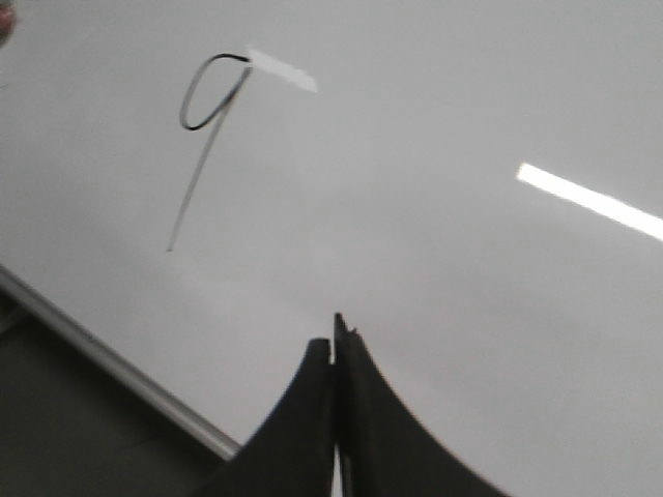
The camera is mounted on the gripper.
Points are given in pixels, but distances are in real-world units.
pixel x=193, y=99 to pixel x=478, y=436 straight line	12.8 inches.
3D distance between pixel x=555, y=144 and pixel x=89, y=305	15.8 inches.
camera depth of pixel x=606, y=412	11.8 inches.
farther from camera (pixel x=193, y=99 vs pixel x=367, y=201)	Pixel x=193, y=99.
